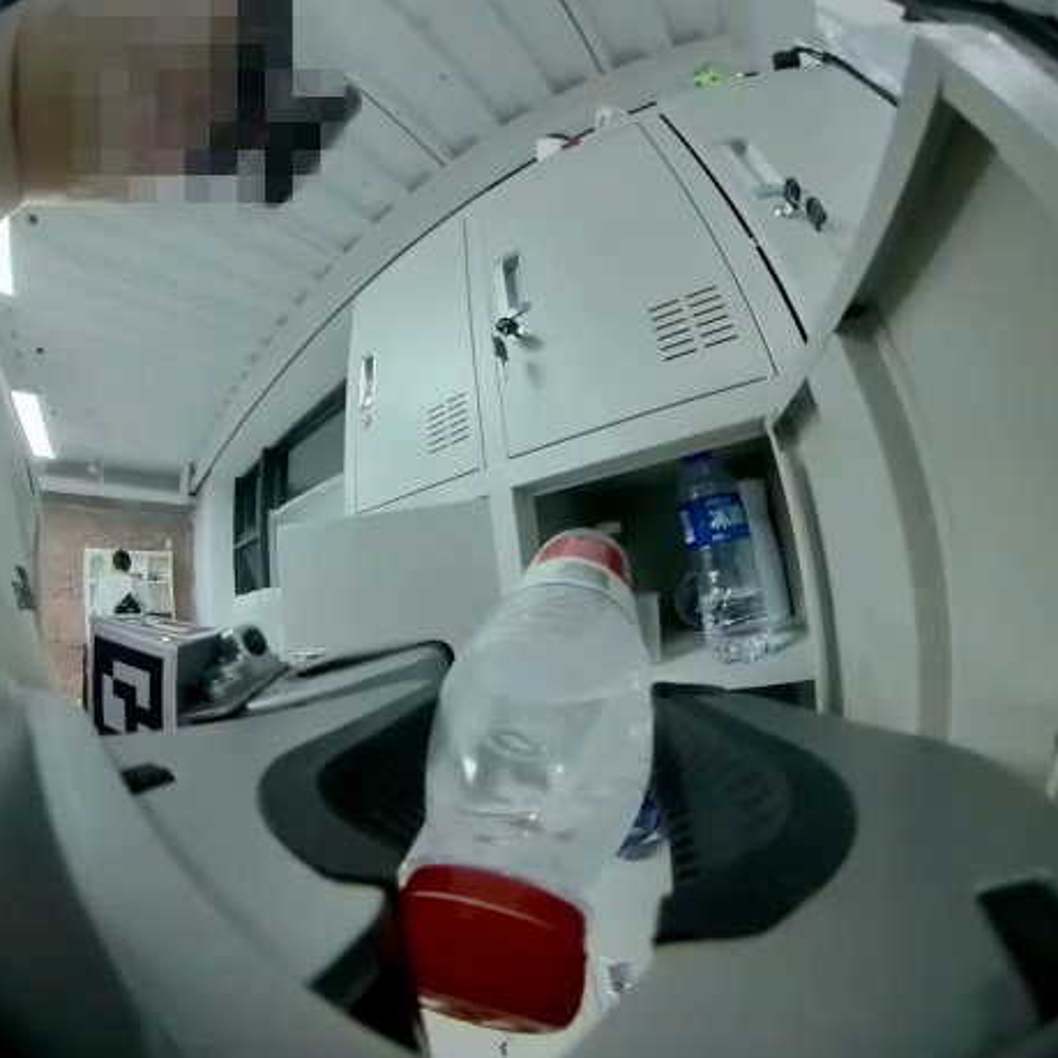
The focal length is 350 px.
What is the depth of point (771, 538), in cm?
43.1
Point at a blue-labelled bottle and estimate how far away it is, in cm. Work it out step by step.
Position in the image: (729, 556)
Edge pixels: (692, 566), (753, 551)
Apparent span = sqrt((753 - 692)^2 + (566 - 551)^2) = 63 px
Physical span ≈ 6.2 cm
Distance = focal length * physical span / apparent span = 350 * 6.2 / 63 = 34.4 cm
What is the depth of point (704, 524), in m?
0.326
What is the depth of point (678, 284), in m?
0.283
